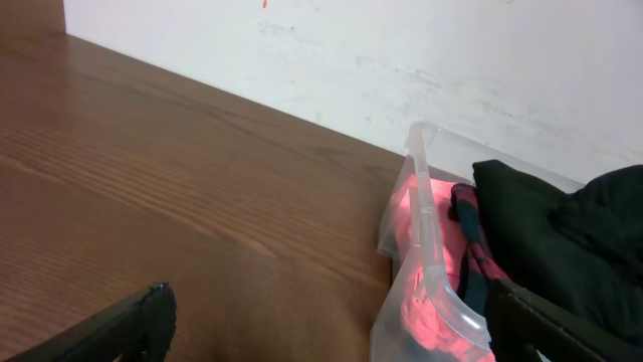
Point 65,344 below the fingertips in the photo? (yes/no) yes
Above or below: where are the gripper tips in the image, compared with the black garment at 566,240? below
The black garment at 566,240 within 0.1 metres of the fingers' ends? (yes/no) no
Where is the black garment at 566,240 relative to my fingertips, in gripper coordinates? right 0.188 metres, down 0.079 metres, forward 0.134 metres
